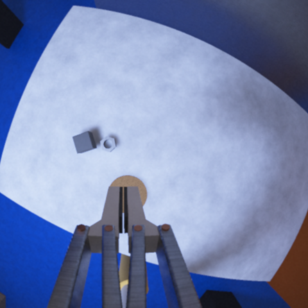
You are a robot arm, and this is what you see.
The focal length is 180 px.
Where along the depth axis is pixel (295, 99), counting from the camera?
62.2 cm
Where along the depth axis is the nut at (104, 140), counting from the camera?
38.4 cm
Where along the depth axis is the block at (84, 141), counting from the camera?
35.7 cm
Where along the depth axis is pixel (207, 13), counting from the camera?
42.9 cm
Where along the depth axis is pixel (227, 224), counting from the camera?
44.1 cm
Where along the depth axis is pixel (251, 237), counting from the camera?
45.4 cm
